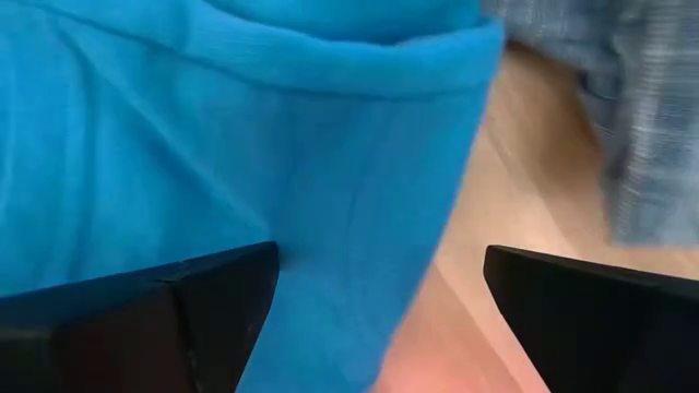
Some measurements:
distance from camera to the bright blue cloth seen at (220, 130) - 113 mm.
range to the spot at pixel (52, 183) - 117 mm.
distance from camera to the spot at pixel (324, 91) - 107 mm.
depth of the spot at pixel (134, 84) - 110 mm.
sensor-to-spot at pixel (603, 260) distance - 127 mm.
